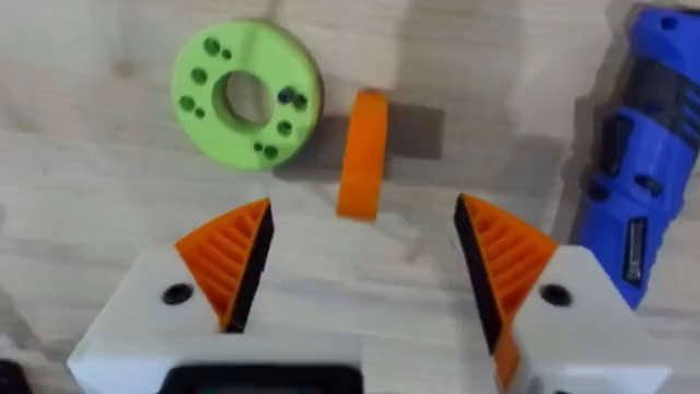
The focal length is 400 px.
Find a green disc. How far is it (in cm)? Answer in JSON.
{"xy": [242, 45], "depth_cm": 22.6}
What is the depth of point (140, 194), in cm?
29.6
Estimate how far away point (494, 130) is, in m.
0.26
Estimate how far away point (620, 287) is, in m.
0.25
